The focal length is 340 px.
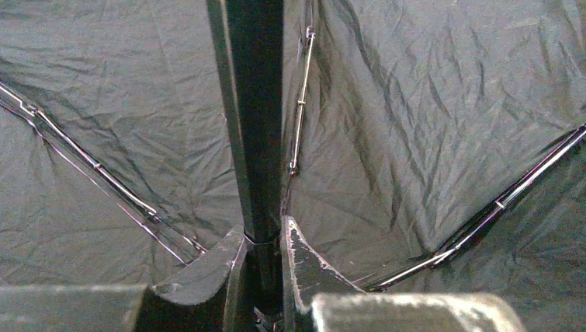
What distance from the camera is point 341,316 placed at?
0.103ft

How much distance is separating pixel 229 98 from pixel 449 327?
47 millimetres

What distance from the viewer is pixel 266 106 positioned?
0.201 feet

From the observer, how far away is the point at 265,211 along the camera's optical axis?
0.086 metres

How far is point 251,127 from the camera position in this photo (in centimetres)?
6.4

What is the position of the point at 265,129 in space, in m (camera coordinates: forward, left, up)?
(0.065, 0.005, 0.007)

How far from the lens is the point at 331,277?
0.264 feet

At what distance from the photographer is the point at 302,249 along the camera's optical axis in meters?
0.102

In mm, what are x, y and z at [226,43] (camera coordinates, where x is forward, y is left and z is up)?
(50, 10, 18)

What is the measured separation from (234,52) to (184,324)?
38 millimetres

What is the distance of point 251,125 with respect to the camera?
63mm

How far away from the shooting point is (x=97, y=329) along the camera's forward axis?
3.0 cm
